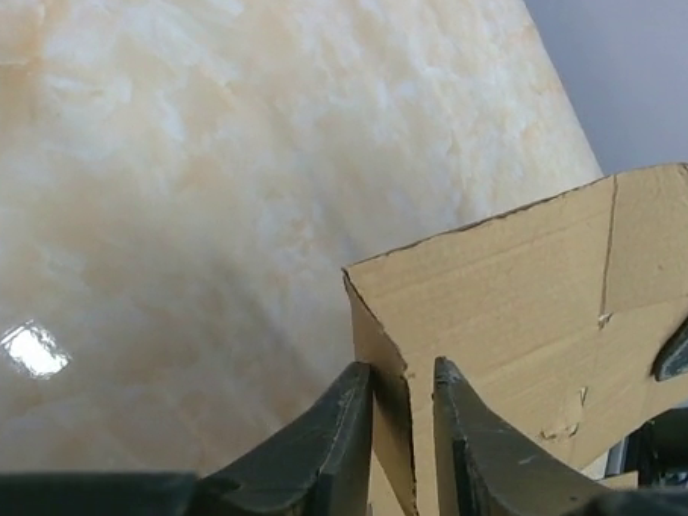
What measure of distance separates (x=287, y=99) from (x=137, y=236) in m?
0.120

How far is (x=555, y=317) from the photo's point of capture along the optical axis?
0.665 feet

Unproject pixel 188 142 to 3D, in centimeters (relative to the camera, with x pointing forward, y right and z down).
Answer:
(26.0, -6.5, -4.8)

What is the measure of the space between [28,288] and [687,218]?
0.770 ft

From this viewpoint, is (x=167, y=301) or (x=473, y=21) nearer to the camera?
(x=167, y=301)

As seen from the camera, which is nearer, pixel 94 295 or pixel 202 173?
pixel 94 295

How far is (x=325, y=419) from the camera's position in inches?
4.00

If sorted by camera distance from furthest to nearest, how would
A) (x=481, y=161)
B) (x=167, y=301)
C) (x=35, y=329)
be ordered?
(x=481, y=161) > (x=167, y=301) > (x=35, y=329)

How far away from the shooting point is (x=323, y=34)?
350mm

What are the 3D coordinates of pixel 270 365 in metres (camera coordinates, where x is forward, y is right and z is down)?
(0.258, -0.031, 0.047)

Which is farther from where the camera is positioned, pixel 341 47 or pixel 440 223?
pixel 440 223

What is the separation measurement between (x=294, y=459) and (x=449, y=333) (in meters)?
0.098

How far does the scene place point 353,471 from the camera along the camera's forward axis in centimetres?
7.9

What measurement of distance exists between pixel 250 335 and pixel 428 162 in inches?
7.76

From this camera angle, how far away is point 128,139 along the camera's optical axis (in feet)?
0.785

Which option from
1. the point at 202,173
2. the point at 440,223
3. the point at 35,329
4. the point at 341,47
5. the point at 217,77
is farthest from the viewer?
the point at 440,223

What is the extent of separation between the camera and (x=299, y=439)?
9.2 centimetres

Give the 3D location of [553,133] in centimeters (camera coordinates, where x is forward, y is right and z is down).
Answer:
(59.1, 21.3, -12.6)

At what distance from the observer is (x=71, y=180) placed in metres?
0.219

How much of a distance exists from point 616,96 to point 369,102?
0.451m

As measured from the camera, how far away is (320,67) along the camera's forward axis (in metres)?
0.339

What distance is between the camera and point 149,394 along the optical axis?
21.6 cm
